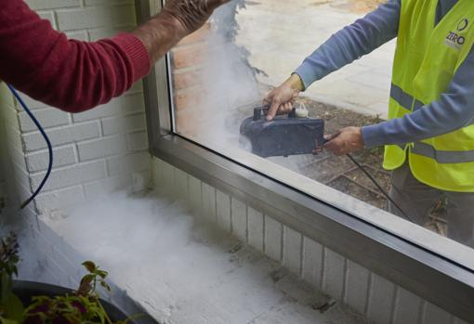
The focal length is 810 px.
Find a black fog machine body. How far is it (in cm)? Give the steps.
Location: (283, 134)
Edges: (240, 131), (323, 136)
Apparent size = sqrt((323 - 240)^2 + (136 - 131)^2) = 83 px
Physical size: about 29.0 cm
Depth = focal length * physical size / apparent size = 810 * 29.0 / 83 = 283.0 cm
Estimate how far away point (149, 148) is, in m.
3.356
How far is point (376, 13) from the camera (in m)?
2.592
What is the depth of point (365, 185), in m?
2.742
